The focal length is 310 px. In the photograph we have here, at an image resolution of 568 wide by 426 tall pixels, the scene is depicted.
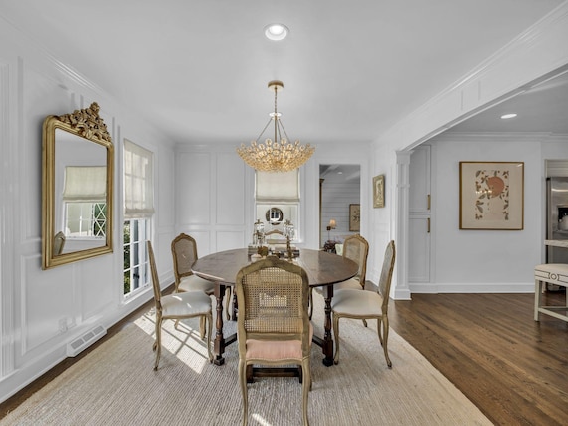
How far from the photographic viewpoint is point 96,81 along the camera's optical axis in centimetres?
290

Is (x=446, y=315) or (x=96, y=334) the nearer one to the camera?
(x=96, y=334)

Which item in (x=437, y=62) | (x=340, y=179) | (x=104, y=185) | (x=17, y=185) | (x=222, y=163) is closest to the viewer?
(x=17, y=185)

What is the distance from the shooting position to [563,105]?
366 centimetres

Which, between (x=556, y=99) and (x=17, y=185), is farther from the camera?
(x=556, y=99)

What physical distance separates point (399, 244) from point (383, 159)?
1.43m

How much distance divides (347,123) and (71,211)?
11.4 feet

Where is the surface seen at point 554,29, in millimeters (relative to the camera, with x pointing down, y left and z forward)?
(-1133, -1664, 1999)

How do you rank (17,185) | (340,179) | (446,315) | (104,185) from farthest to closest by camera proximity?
(340,179) > (446,315) > (104,185) > (17,185)

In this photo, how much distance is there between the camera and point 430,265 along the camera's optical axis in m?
4.87

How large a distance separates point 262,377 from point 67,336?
1737 mm

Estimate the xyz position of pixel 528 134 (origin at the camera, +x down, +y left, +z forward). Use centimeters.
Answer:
(-117, -362, 480)

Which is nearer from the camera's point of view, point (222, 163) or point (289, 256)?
point (289, 256)

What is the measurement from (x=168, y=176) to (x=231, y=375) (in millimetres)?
3713

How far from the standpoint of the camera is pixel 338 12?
6.30ft

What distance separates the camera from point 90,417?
187 cm

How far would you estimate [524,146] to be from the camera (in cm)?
485

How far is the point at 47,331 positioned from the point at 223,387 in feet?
4.85

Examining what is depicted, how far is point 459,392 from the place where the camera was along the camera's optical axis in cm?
225

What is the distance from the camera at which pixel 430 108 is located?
11.5ft

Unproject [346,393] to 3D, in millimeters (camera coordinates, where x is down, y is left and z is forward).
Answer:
(1258, -435, 2195)

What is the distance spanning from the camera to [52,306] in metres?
2.44

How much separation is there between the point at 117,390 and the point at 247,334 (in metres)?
1.12
